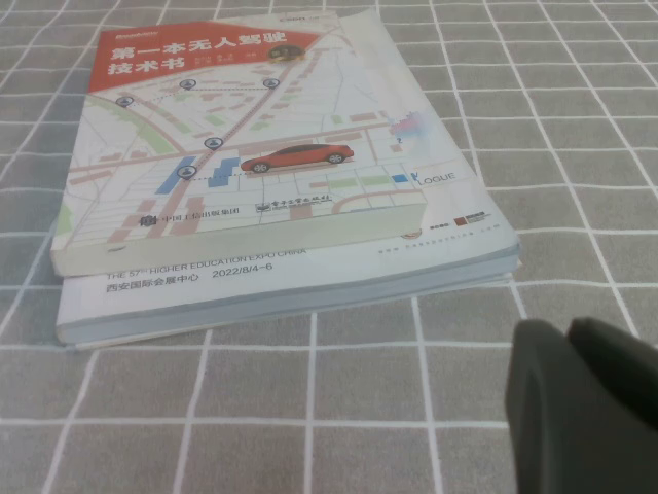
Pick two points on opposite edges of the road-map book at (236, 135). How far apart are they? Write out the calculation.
Physical size: about 19.8 cm
Edge pixels: (72, 155), (412, 115)
Apparent size = sqrt((412 - 72)^2 + (155 - 115)^2) = 342 px
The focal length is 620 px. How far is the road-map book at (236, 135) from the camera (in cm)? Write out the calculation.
Distance = focal length * physical size / apparent size = 620 * 19.8 / 342 = 35.9 cm
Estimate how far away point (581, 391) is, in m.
0.089
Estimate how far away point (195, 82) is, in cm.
39.0
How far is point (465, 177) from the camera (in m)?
0.336
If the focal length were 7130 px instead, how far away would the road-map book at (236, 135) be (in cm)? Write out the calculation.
Distance = focal length * physical size / apparent size = 7130 * 19.8 / 342 = 412.8 cm
